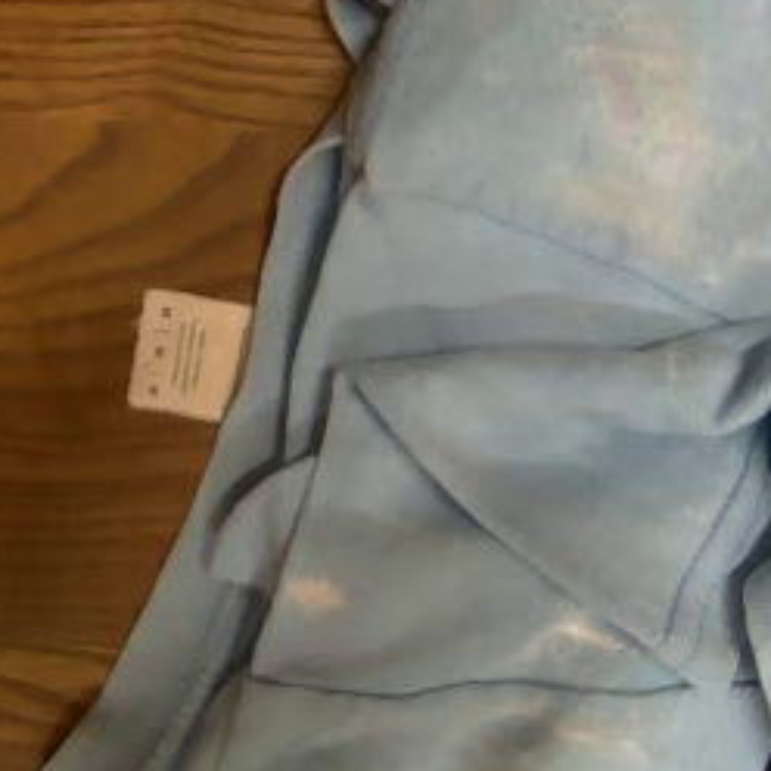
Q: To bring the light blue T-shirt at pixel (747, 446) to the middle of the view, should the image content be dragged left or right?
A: left
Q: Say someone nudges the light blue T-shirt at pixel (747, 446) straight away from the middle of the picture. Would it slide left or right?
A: right
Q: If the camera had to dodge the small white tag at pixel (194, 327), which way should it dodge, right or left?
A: right
